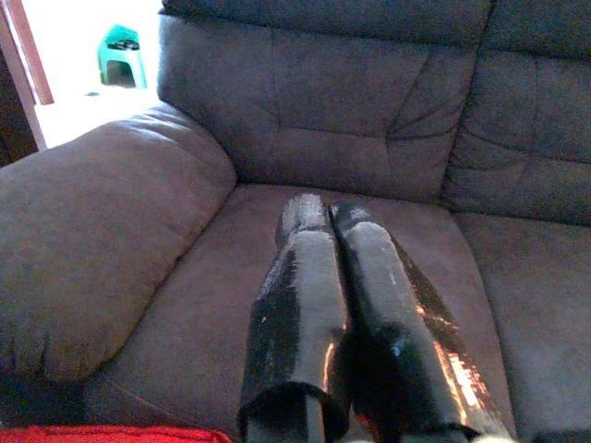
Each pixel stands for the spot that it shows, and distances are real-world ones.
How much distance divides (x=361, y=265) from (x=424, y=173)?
2.438 feet

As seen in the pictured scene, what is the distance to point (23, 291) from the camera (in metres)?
0.371

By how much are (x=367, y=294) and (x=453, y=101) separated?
770 millimetres

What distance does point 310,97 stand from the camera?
0.726 meters

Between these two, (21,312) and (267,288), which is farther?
(21,312)

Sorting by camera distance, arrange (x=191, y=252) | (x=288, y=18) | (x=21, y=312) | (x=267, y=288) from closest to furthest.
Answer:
(x=267, y=288), (x=21, y=312), (x=191, y=252), (x=288, y=18)

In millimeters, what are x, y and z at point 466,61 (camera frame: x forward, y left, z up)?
(716, -331, 297)

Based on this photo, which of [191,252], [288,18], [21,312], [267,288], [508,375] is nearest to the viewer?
[267,288]

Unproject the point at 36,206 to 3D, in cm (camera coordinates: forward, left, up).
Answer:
(43.8, 30.7, 1.0)

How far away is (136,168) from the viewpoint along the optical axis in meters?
0.565

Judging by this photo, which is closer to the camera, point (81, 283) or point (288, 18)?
point (81, 283)

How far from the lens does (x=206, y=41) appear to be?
0.730 metres

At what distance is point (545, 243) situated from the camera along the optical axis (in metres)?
0.671

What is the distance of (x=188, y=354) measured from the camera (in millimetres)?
440

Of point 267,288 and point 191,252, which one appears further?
point 191,252

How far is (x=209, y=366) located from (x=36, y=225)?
0.254 metres

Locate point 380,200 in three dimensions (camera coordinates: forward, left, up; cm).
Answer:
(75.4, -17.3, 2.9)

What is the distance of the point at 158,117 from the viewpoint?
730mm

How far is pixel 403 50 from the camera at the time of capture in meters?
0.711

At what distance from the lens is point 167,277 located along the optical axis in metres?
0.526

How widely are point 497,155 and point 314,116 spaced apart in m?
0.374

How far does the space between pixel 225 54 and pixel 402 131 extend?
0.380 m

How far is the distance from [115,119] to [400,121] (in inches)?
21.65
